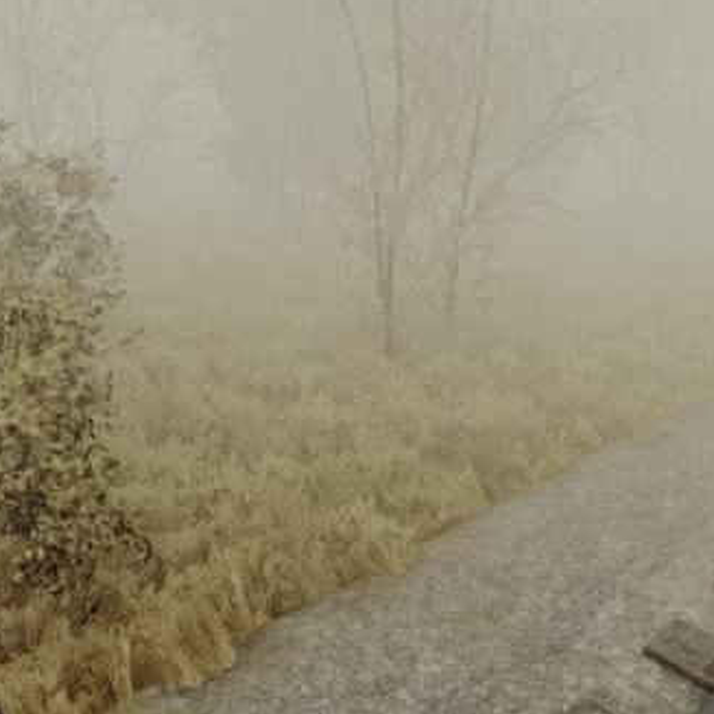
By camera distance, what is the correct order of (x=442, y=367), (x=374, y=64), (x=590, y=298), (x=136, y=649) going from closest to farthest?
1. (x=136, y=649)
2. (x=442, y=367)
3. (x=590, y=298)
4. (x=374, y=64)

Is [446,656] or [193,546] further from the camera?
[193,546]

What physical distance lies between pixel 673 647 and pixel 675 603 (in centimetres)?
52

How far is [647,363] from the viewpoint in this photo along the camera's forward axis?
410 inches

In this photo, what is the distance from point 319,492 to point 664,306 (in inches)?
349

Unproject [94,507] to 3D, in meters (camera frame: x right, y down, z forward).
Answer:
(-1.81, 1.03, 4.62)

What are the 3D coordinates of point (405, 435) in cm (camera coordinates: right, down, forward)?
(48, 87, 795)

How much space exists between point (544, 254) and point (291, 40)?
8.99 m

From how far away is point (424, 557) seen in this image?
5328 mm

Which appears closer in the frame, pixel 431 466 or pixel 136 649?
pixel 136 649

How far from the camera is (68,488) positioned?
4483mm

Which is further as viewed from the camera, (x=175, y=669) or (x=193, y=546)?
(x=193, y=546)

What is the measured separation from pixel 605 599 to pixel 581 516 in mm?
1159

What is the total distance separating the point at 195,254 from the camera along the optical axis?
15310mm

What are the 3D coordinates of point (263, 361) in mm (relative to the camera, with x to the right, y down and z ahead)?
(-1324, 53, 9424)

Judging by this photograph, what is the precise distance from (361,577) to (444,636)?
3.75ft

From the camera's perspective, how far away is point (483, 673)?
4.14 meters

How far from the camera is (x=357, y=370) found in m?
9.11

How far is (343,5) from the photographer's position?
1023cm

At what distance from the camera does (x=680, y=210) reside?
1008 inches

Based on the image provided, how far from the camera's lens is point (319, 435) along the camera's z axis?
309 inches

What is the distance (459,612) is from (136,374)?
5714 millimetres

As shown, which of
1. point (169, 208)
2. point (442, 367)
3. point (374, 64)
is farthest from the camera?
point (169, 208)
